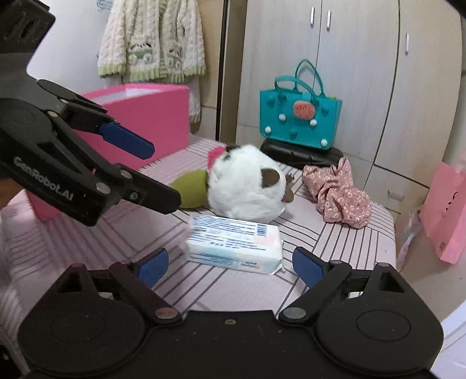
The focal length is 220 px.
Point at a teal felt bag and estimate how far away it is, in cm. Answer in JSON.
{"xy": [293, 116], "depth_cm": 75.0}
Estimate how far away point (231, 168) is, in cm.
18.8
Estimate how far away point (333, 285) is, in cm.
7.3
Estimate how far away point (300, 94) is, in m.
0.698
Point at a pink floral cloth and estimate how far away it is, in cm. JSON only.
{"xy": [340, 201], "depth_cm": 22.1}
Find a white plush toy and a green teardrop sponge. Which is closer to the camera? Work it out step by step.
White plush toy: pixel (248, 187), depth ~ 18.4 cm
Green teardrop sponge: pixel (191, 184), depth ~ 22.2 cm
Comparison: 18.4 < 22.2
Answer: white plush toy
